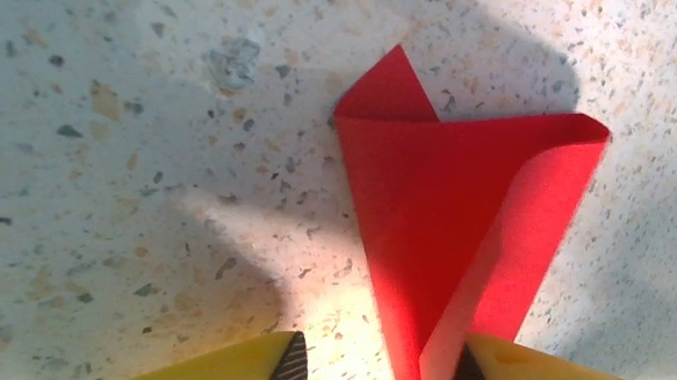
How far is the red paper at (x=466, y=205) from me, looking through this camera (inches)? Format: JSON
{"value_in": 3.7}
Check whether the red paper lies right of the TCP. Format: JSON
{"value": true}
